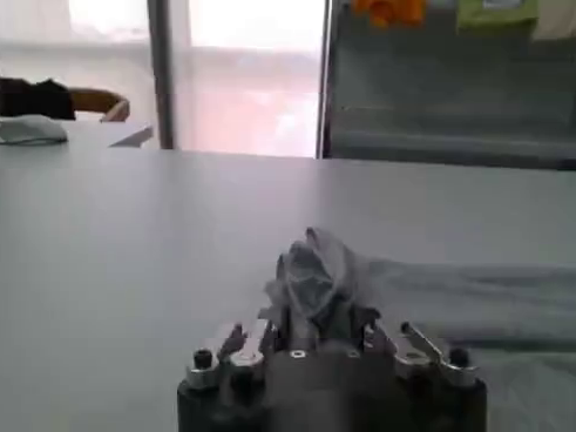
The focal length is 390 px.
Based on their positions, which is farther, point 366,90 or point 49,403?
point 366,90

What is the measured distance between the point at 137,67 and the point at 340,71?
88.1 centimetres

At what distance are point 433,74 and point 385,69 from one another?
16.9 centimetres

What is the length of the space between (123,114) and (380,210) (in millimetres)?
1261

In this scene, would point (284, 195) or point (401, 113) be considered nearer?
point (284, 195)

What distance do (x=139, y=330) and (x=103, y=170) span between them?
34.1 centimetres

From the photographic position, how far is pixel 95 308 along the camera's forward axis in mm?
246

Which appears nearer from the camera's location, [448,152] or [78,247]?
[78,247]

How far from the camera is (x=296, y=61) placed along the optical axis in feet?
5.072

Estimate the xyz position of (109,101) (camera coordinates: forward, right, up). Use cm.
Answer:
(153.8, -70.2, 45.0)

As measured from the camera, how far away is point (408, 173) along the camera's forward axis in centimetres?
53.3

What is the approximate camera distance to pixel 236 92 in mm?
1633

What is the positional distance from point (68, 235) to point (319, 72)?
4.519ft

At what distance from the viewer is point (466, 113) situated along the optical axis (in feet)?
4.539

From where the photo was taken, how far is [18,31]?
165.7cm

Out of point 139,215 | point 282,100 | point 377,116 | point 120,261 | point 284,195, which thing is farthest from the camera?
point 282,100

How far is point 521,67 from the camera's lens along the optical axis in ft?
4.314

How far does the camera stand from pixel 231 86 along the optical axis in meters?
1.629

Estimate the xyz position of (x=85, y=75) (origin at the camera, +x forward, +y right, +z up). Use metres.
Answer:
(1.698, -0.882, 0.609)

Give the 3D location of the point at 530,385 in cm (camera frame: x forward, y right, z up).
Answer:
(18.9, 12.2, -8.5)

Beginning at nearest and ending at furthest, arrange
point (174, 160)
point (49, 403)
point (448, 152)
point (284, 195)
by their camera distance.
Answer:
point (49, 403) < point (284, 195) < point (174, 160) < point (448, 152)

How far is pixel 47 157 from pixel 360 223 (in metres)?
0.459

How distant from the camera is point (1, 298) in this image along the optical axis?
0.252m
